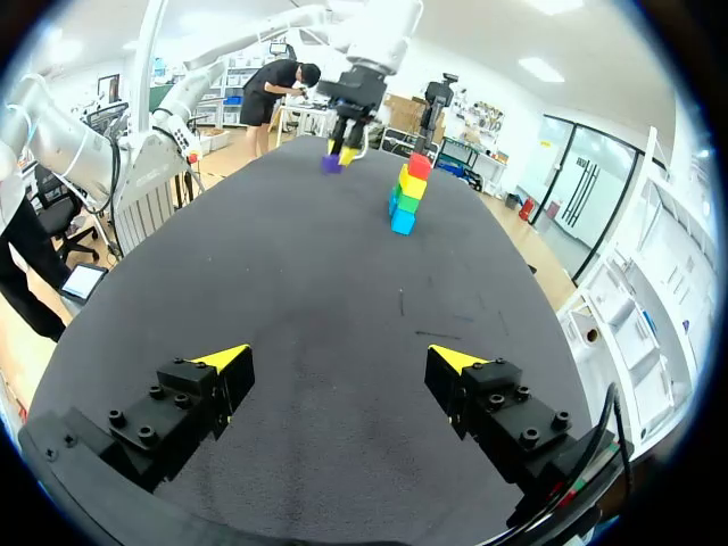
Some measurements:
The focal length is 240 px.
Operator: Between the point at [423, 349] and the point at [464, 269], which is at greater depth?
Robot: point at [464, 269]
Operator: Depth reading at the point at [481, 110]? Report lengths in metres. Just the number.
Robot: 3.168
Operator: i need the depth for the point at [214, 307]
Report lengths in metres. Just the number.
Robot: 0.202
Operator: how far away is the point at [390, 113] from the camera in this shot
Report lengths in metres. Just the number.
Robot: 3.325
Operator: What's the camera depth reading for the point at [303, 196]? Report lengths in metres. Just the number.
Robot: 0.409
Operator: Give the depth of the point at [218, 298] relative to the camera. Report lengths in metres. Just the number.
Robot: 0.211
